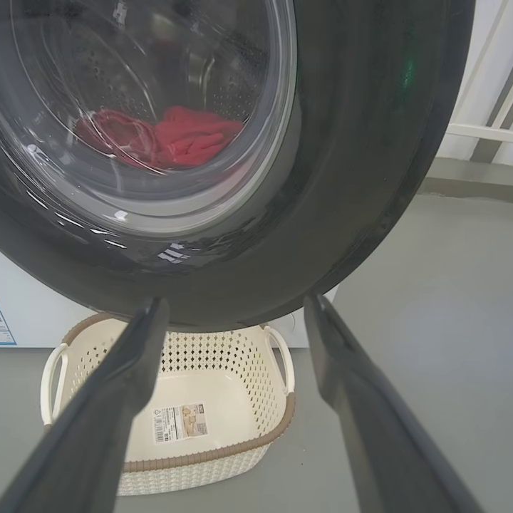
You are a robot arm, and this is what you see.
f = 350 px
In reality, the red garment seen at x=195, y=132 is 7 centimetres wide.
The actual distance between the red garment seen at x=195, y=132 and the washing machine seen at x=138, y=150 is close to 8 centimetres.
